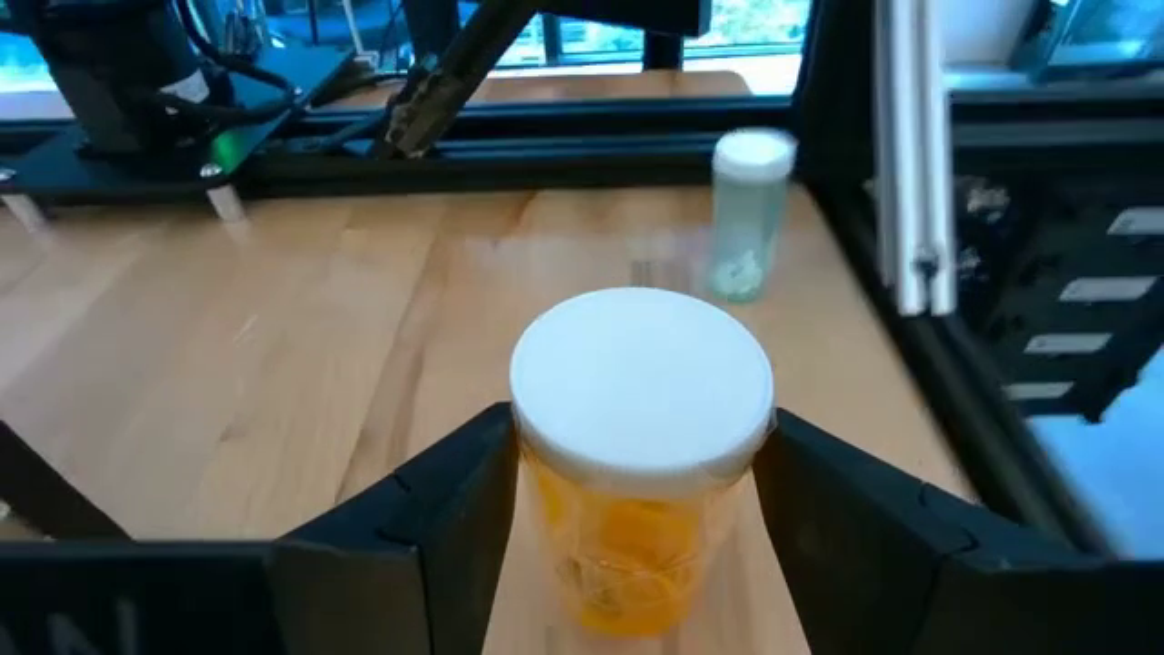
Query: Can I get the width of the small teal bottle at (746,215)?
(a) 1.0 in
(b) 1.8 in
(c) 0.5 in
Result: (a)
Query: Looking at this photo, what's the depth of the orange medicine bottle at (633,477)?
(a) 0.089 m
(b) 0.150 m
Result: (a)
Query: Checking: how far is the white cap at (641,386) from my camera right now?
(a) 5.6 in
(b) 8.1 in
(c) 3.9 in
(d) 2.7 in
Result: (c)
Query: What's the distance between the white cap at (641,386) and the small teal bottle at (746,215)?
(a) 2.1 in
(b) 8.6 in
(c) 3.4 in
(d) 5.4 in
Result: (d)
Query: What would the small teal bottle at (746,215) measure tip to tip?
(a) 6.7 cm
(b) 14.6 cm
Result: (a)
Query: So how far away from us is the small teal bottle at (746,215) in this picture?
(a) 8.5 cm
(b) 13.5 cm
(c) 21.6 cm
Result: (c)
